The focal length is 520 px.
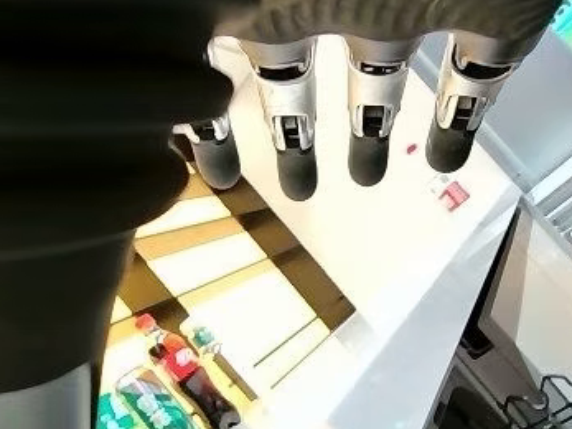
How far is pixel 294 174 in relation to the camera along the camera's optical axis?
18.8 cm

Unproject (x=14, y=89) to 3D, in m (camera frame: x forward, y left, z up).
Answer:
(0.044, 0.021, 0.009)

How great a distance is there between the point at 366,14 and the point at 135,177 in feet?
0.161

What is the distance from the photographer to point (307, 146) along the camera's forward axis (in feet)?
0.589

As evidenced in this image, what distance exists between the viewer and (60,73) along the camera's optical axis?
47 millimetres

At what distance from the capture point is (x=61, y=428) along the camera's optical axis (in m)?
0.061

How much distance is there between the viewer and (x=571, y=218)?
1.092 metres

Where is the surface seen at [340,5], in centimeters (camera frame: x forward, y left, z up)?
(8.3, -0.8, 3.0)

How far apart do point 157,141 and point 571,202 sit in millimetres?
1195

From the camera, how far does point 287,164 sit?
18.3 centimetres

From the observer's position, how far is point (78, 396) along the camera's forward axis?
62 mm

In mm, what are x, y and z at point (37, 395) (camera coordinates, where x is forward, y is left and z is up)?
(56, 27, -20)

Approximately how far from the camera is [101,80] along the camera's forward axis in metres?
0.049

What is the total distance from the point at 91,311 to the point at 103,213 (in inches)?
0.47

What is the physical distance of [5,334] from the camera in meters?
0.051
